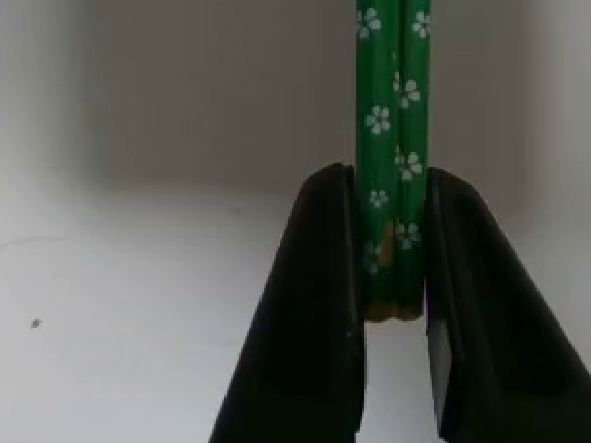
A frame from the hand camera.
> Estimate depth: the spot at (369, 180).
Approx. 119 millimeters.
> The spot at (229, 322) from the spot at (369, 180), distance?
Approx. 61 millimeters.
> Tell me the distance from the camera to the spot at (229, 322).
Approx. 163 millimeters.
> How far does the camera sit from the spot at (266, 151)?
Approx. 151 millimeters.
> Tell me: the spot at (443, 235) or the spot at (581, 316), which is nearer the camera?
The spot at (443, 235).
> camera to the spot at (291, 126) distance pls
Approx. 149 millimeters.
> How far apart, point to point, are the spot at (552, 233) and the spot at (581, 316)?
Approx. 22 millimeters.
